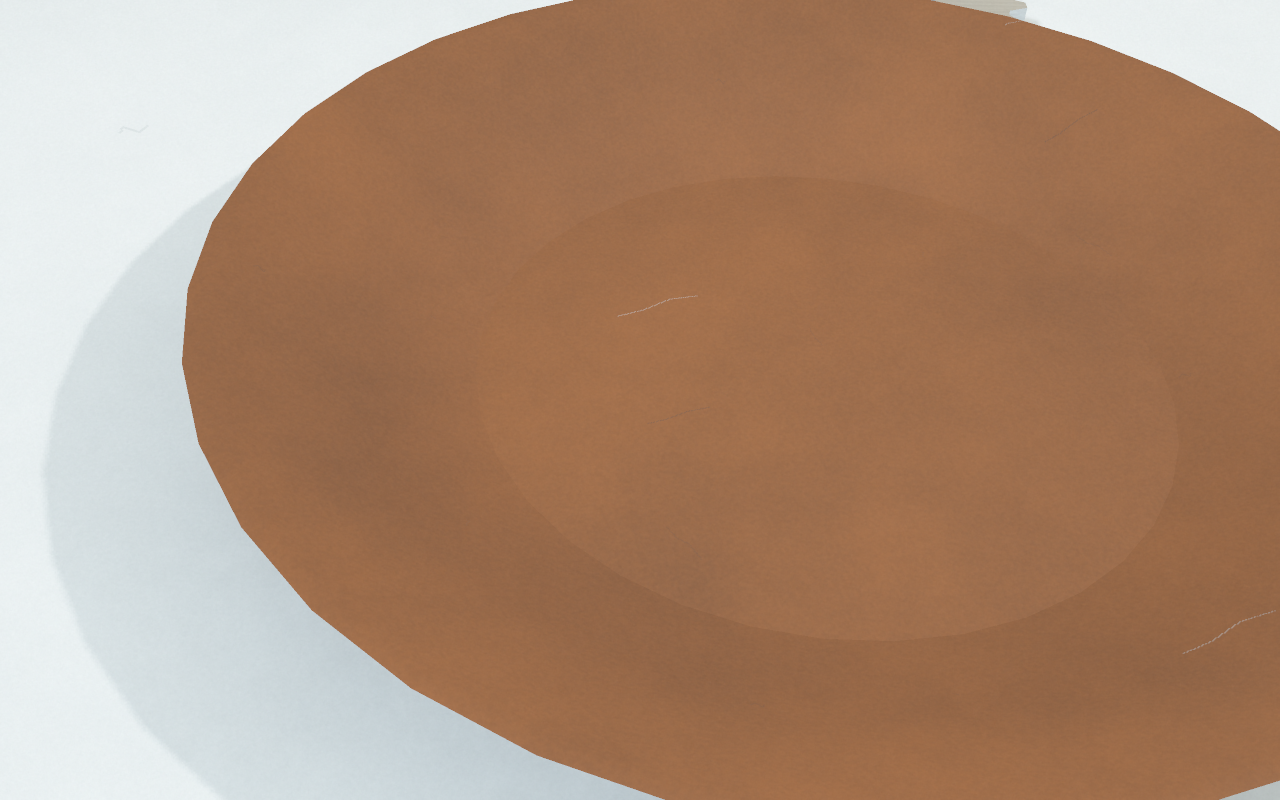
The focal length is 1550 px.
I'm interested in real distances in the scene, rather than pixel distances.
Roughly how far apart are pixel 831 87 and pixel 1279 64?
0.121 m

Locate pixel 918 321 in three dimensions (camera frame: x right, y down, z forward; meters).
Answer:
(0.051, -0.014, 0.282)

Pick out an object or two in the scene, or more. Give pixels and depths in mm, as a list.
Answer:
- plate [775, 398]: 264 mm

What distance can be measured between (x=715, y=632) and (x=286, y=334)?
0.281 feet

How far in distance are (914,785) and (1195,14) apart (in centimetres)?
26.7

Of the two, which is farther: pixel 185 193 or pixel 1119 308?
pixel 185 193

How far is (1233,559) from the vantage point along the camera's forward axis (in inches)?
9.21

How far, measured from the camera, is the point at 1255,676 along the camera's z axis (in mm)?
207

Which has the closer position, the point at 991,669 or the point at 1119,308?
the point at 991,669

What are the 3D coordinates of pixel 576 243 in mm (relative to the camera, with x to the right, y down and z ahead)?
(-12, -30, 295)

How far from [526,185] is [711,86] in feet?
0.163

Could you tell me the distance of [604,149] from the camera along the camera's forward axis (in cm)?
31.2

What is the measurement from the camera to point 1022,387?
0.270 metres

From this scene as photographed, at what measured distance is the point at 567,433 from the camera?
255 mm

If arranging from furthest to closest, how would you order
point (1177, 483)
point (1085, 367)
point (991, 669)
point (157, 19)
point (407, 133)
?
point (157, 19) > point (407, 133) > point (1085, 367) > point (1177, 483) > point (991, 669)

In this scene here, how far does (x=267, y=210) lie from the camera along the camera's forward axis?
268 mm

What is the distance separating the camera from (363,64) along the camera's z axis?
13.75 inches

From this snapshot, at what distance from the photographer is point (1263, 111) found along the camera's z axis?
1.156ft
